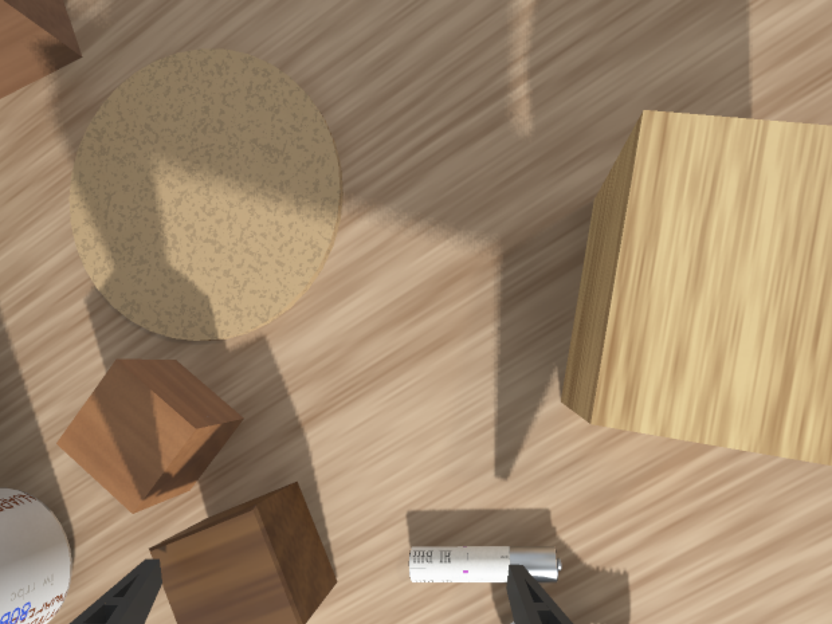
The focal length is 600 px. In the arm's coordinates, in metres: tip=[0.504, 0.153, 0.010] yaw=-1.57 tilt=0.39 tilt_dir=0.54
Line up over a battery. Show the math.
Battery: at (481, 562)
Where the gripper would land: (363, 539)
Offset right in the image ≈ 0.038 m
Offset up in the image ≈ 0.000 m
Image right, in the arm's axes = (cos(yaw), sin(yaw)) = (cos(-1.57), sin(-1.57)) = (0.001, -1.000)
Image up, in the arm's axes = (-sin(yaw), cos(yaw)) = (1.000, 0.001)
Move = offset right * image right + offset up * image up = 0.038 * (0.001, -1.000) + 0.000 * (1.000, 0.001) = (0.000, -0.038) m
New position = tip + move = (0.504, 0.153) + (0.000, -0.038) = (0.504, 0.115) m
Distance to move = sqrt(0.000^2 + (-0.038)^2) = 0.038 m
Lined up already (within 0.02 m)? 0.038 >= 0.02, so no
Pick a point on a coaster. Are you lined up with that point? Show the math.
Coaster: at (205, 195)
Where the gripper would land: (363, 539)
Offset right in the image ≈ -0.057 m
Offset up in the image ≈ 0.112 m
Image right, in the arm's axes = (cos(yaw), sin(yaw)) = (cos(-1.57), sin(-1.57)) = (0.001, -1.000)
Image up, in the arm's axes = (-sin(yaw), cos(yaw)) = (1.000, 0.001)
Move = offset right * image right + offset up * image up = -0.057 * (0.001, -1.000) + 0.112 * (1.000, 0.001) = (0.112, 0.057) m
New position = tip + move = (0.504, 0.153) + (0.112, 0.057) = (0.616, 0.210) m
Distance to move = sqrt(0.112^2 + 0.057^2) = 0.126 m
Lined up (within 0.02 m)? 0.126 >= 0.02, so no
